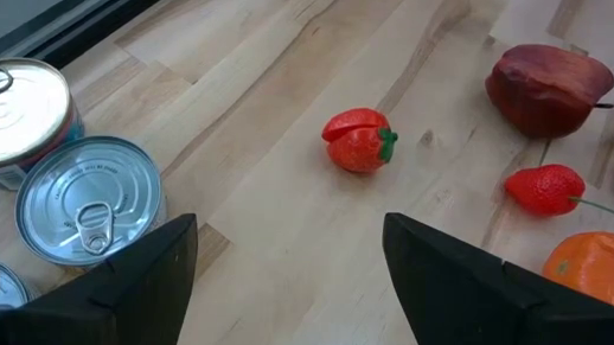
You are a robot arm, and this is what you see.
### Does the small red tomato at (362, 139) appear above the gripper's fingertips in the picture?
yes

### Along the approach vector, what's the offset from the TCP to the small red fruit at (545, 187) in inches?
5.5 inches

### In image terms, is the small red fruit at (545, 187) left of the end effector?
no

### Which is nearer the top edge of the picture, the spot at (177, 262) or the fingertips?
the fingertips

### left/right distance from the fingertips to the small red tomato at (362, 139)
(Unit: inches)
2.3 inches to the right

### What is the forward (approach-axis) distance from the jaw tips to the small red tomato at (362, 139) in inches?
5.9 inches

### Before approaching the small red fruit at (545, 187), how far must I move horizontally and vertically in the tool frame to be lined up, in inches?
7.3 inches to the right, 2.0 inches down

